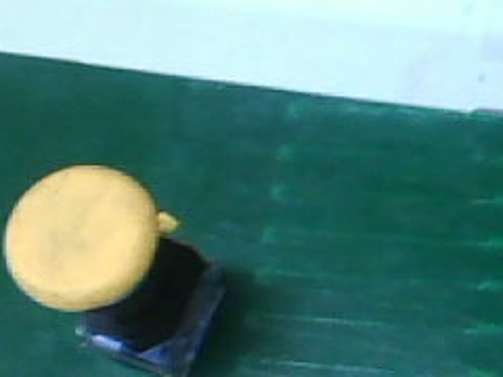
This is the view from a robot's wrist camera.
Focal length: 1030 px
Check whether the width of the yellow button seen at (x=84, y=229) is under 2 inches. yes
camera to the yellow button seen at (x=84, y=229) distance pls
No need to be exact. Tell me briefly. Its depth is about 10 inches.
